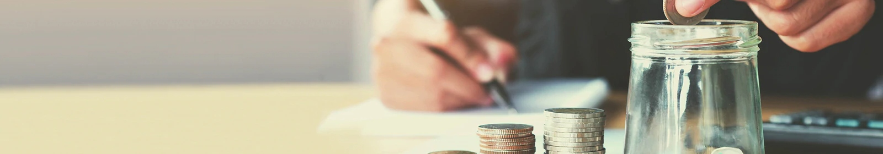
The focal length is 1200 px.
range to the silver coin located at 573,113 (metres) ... 0.608
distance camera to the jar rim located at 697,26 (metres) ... 0.569
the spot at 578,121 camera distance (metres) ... 0.606
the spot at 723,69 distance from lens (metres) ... 0.587
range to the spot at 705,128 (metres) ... 0.589
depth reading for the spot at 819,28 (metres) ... 0.637
